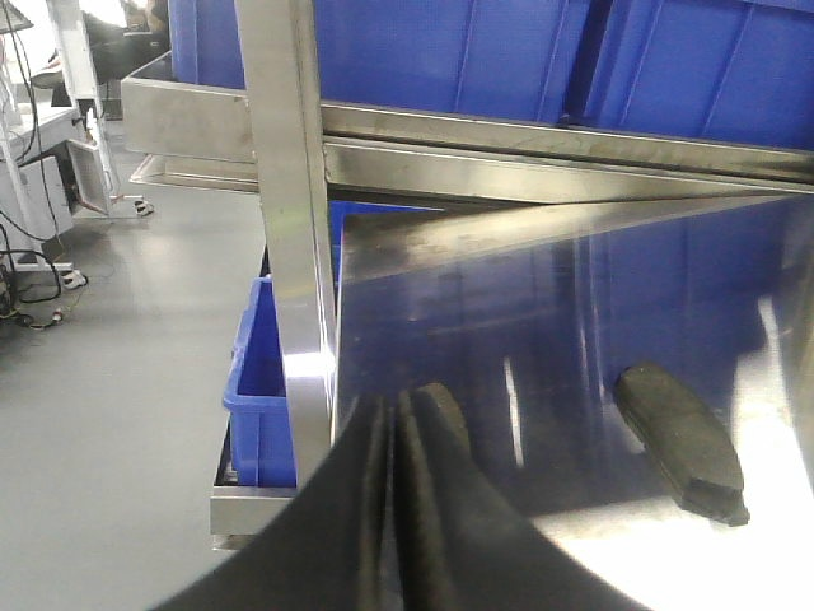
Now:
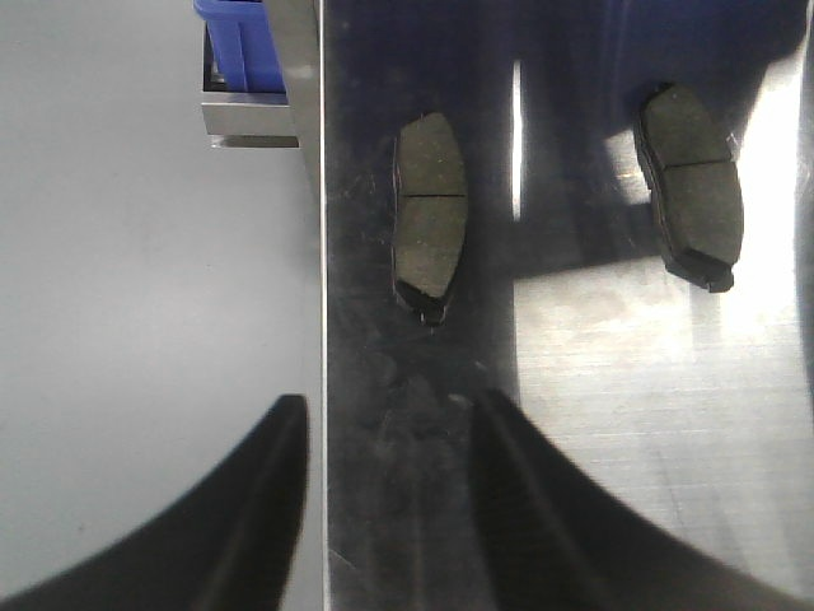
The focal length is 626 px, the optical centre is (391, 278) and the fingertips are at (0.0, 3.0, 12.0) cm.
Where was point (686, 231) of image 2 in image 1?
[683, 464]
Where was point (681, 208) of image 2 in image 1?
[673, 447]
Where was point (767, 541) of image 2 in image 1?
out of view
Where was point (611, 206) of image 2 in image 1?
[609, 456]
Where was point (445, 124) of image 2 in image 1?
[445, 390]
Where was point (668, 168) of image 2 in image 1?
[652, 419]
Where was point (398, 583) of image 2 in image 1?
out of view
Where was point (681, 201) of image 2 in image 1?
[671, 442]
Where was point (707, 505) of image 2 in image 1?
out of view
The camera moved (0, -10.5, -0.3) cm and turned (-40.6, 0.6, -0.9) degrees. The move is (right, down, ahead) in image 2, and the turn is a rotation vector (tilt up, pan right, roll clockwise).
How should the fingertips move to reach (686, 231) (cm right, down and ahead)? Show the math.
Match in image 1: (683, 464)
Lens distortion: small
Corrected for the turn = (683, 464) rotated by (40.6, -0.6, 0.9) degrees = (689, 4)
Shift in y = 4 − 231 = -227 px
Pixels from centre = 4 − 278 = -274 px
Depth = (focal length × move down − pixels from centre × move ahead) / shift = (626 × (-10.5) − (-274) × (-0.3)) / (-227) = (-6573 − 82.2) / (-227) = -6655.2 / (-227) = 29.3 cm
Right of the camera = (x − centre x) × depth / focal length = (686 − 391) × 29.3 / 626 = 13.8 cm
Down from the camera = (y − centre y) × depth / focal length = (231 − 278) × 29.3 / 626 = -2.2 cm
From the fingertips = (right, down, depth) − fingertips = (13.8, -2.2, 29.3) − (0.0, 3.0, 12.0) = (13.8, -5.2, 17.3) cm
If I closed now, would that point be between the fingertips? no
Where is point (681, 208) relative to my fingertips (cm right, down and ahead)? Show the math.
Match in image 1: (673, 447)
Lens distortion: small
Corrected for the turn = (673, 447) rotated by (40.6, -0.6, 0.9) degrees = (684, -15)
Shift in y = -15 − 208 = -223 px
Pixels from centre = -15 − 278 = -293 px
Depth = (focal length × move down − pixels from centre × move ahead) / shift = (626 × (-10.5) − (-293) × (-0.3)) / (-223) = (-6573 − 87.9) / (-223) = -6660.9 / (-223) = 29.9 cm
Right of the camera ≈ 13.7 cm
Down from the camera ≈ -3.3 cm
From the fingertips = (right, down, depth) − fingertips = (13.7, -3.3, 29.9) − (0.0, 3.0, 12.0) = (13.7, -6.3, 17.9) cm
If I closed now, would that point be between the fingertips? no
